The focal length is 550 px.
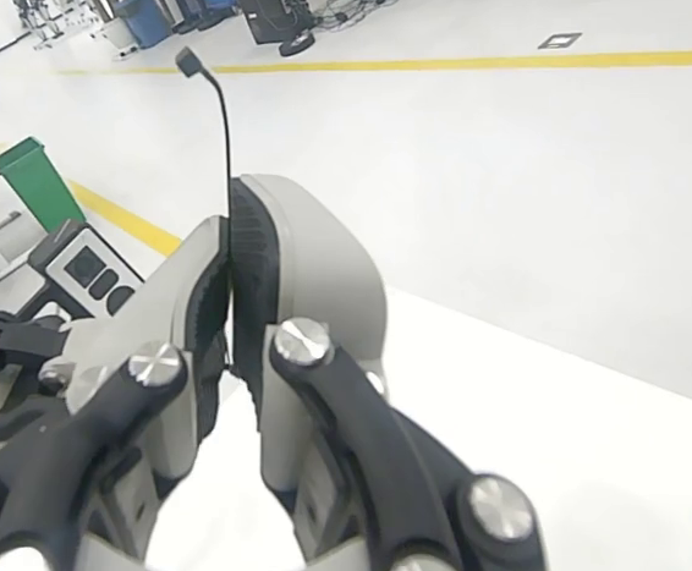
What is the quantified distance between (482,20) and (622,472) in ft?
9.153

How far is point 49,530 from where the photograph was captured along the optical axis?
63mm

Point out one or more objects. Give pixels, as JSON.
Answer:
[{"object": "zip tie", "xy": [228, 149]}]

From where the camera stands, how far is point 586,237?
1538mm

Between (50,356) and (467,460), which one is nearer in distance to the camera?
(50,356)

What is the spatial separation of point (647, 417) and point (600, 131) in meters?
1.614

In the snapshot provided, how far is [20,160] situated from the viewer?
7.110 ft

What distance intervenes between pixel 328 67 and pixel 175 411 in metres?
3.161

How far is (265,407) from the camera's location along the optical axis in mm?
93

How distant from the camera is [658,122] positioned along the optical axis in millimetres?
1786

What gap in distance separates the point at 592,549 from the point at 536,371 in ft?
0.433

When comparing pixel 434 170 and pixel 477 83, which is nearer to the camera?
pixel 434 170

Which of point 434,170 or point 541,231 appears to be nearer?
point 541,231

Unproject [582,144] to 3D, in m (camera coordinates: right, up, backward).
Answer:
(0.693, 0.448, -1.811)

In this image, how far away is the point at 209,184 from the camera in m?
2.397

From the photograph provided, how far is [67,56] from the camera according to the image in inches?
203.23

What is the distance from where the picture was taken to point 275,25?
3508mm

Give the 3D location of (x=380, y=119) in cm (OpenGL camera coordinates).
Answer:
(13.1, 72.6, -234.7)
